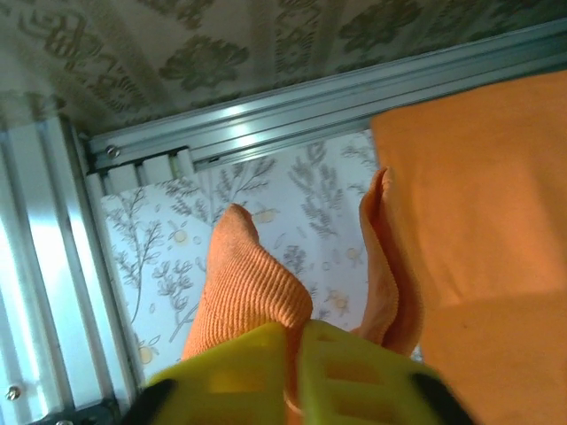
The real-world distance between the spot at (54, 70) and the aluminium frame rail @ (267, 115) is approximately 16.3 centimetres.
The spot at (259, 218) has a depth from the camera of 27.3 centimetres.
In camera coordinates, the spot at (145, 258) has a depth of 26.7 centimetres.
